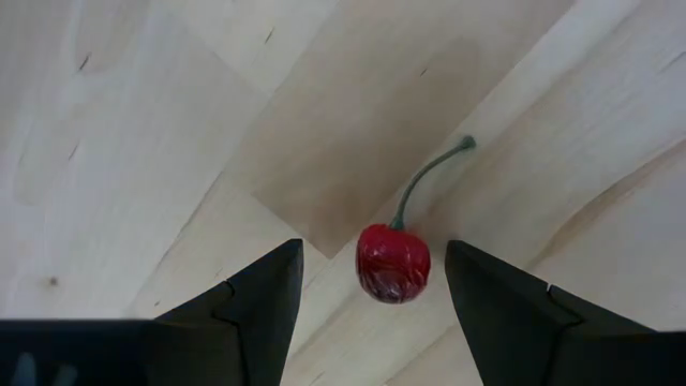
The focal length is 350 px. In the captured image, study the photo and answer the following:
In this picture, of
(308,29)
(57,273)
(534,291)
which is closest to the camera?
(534,291)

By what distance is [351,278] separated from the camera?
0.12 meters

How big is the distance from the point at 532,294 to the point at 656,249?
5.6 cm

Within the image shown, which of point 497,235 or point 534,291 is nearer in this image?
point 534,291

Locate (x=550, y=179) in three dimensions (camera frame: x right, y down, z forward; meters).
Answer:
(0.057, -0.005, 0.096)

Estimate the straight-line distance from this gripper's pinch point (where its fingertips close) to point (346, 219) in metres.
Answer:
0.01

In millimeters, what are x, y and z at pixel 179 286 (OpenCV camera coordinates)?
(-62, 34, 129)

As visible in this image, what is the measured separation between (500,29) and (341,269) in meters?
0.08

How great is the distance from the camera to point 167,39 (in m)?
0.10

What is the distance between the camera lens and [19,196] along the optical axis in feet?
0.43

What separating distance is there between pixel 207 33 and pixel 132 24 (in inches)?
0.98

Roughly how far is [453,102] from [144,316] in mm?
138

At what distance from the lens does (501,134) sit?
95 mm

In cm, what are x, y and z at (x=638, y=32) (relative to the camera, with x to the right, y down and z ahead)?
(7.1, -4.0, 8.3)

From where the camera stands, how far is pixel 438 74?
0.308ft

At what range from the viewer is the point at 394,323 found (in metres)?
0.12

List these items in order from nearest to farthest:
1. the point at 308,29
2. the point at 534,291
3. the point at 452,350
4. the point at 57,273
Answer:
the point at 534,291
the point at 308,29
the point at 452,350
the point at 57,273

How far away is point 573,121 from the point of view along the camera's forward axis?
9.1cm

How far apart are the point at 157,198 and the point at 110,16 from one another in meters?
0.06

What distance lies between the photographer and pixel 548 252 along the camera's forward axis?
0.335 feet

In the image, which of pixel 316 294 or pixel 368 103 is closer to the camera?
pixel 368 103

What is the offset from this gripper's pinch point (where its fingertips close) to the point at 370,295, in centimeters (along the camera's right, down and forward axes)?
(-0.3, 1.1, -0.4)

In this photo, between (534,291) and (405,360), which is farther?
(405,360)

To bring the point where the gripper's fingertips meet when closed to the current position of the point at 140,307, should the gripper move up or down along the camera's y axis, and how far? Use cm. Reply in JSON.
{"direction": "down", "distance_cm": 2.5}

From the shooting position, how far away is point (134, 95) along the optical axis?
0.11m

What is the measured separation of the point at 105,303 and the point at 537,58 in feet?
0.57

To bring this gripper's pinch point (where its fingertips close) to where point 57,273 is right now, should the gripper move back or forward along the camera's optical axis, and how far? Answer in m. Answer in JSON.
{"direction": "forward", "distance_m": 0.029}
